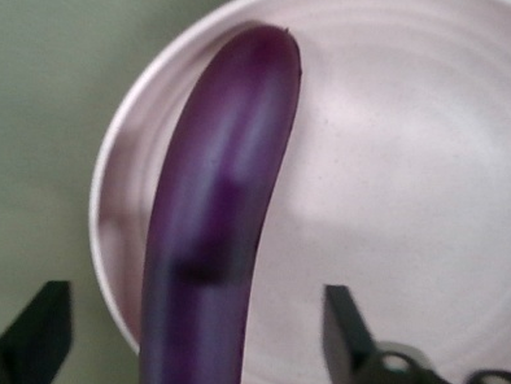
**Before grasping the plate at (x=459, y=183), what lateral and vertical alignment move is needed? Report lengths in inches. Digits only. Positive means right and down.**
3.8, -1.6

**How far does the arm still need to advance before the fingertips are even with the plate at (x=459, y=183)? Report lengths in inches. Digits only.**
1.1

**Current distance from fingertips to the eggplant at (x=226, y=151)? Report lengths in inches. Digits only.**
2.3

